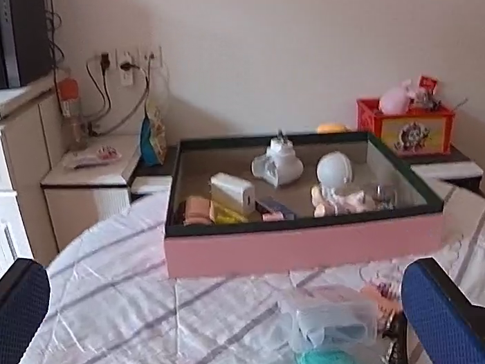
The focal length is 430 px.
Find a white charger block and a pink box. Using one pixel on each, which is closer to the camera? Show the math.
White charger block: pixel (230, 190), depth ≈ 48.9 cm
Pink box: pixel (260, 246), depth ≈ 38.8 cm
Depths: 38.8 < 48.9
Closer to the camera: pink box
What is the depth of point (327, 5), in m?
1.477
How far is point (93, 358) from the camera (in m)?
0.291
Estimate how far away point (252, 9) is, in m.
1.488
